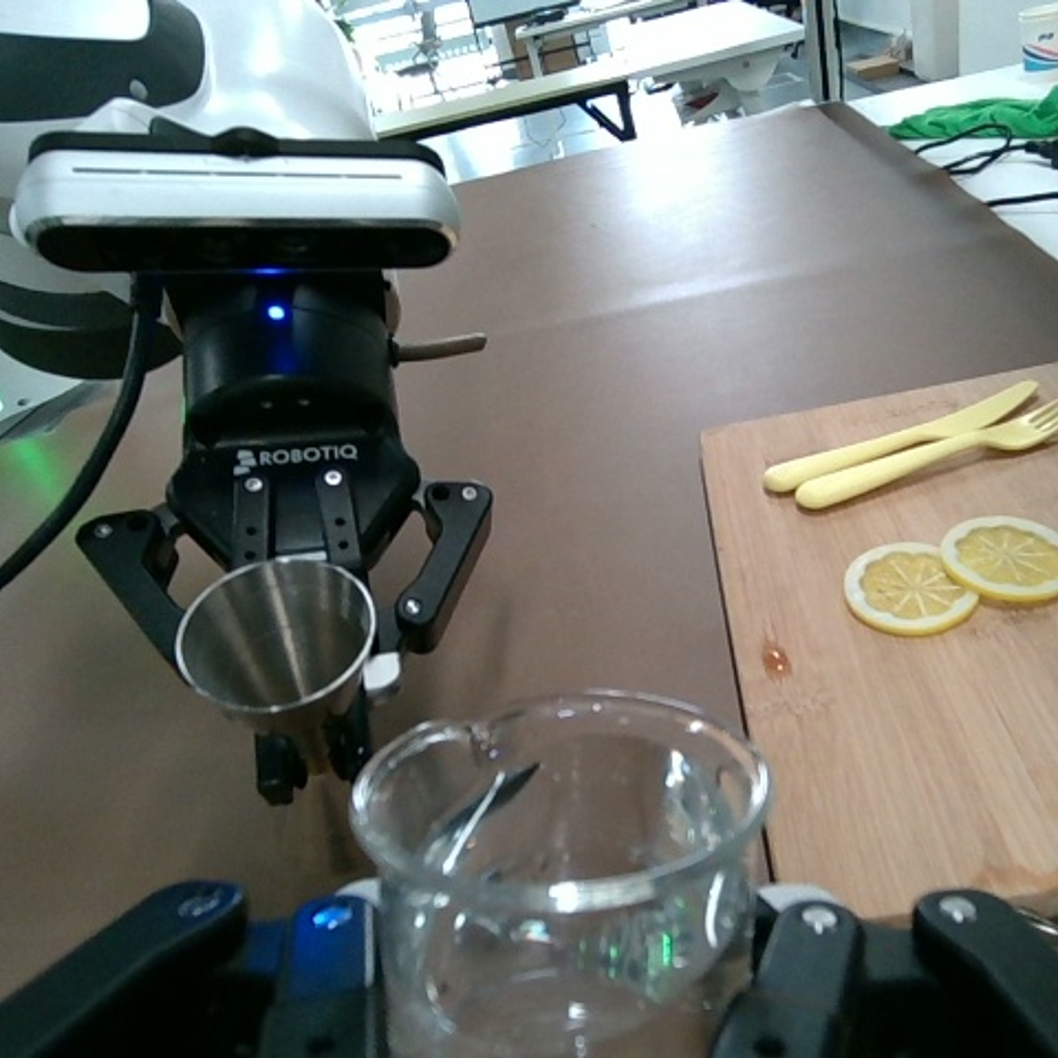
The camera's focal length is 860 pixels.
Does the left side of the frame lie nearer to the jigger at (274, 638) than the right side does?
yes
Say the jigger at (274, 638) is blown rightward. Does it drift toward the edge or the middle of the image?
the middle
